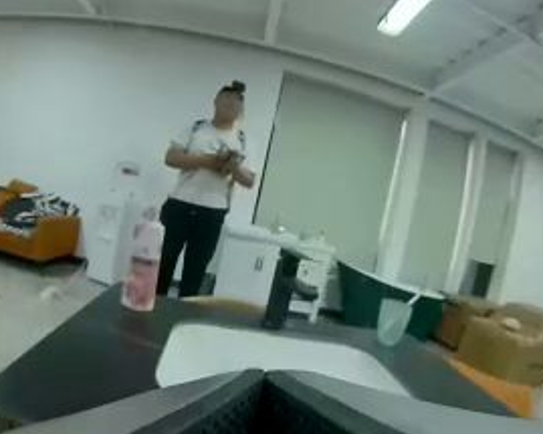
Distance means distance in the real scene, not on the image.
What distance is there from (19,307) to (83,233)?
4.375ft

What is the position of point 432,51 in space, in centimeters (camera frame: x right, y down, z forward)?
(158.4, -160.9, 259.7)

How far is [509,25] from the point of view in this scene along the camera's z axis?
1.64 metres

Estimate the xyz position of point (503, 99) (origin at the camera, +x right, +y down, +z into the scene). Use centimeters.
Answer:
(267.7, -134.6, 294.5)

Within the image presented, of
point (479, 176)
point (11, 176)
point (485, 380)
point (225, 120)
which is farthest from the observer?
point (479, 176)

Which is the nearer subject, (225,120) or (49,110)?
(225,120)

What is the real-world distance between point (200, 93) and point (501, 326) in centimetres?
355.2

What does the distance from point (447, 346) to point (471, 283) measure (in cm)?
129.8

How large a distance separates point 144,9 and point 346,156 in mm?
2668

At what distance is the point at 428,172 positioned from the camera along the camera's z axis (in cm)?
335.8

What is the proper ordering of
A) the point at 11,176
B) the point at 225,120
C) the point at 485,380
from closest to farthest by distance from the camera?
the point at 485,380
the point at 225,120
the point at 11,176

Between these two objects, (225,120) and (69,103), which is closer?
(225,120)

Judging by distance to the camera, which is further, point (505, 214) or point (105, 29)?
point (505, 214)

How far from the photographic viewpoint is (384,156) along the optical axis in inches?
130.65

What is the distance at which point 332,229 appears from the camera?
10.683 feet

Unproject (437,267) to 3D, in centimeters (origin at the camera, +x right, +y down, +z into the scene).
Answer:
(199.9, 60.0, 342.6)

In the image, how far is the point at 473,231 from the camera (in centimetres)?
345.1

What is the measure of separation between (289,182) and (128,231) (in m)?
1.67

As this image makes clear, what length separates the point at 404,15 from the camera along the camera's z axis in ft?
5.94

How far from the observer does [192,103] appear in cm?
294.0

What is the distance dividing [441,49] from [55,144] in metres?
4.01

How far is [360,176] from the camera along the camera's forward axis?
3281 mm

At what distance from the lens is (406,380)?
51.6 cm
